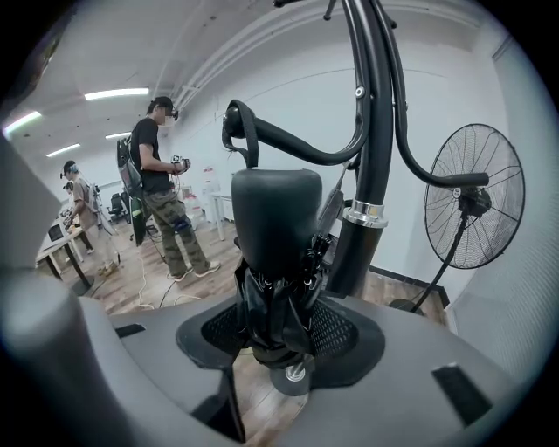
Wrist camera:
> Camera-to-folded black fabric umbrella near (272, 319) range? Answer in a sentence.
The camera's distance to the folded black fabric umbrella near (272, 319) comes out to 0.06m.
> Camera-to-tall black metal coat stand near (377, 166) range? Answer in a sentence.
The camera's distance to the tall black metal coat stand near (377, 166) comes out to 0.10m.
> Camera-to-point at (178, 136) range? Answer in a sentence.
The camera's distance to the point at (178, 136) comes out to 3.25m.
